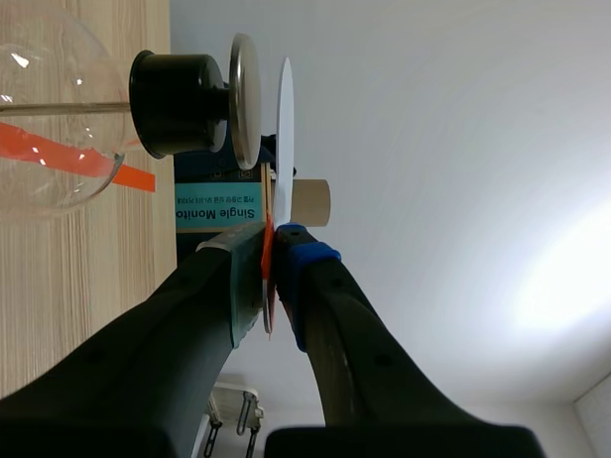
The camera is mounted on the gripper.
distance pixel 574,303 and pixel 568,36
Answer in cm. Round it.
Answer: ~114 centimeters
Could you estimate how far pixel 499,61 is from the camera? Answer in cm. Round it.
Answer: ~91 centimeters
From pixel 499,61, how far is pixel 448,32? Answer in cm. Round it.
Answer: ~15 centimeters
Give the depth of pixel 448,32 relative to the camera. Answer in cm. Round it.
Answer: ~87 centimeters
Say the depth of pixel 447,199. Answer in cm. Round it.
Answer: ~121 centimeters
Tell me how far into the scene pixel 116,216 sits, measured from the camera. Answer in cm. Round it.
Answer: ~35 centimeters
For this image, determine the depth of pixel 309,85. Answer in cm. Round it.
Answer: ~96 centimeters
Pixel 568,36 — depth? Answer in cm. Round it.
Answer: ~87 centimeters
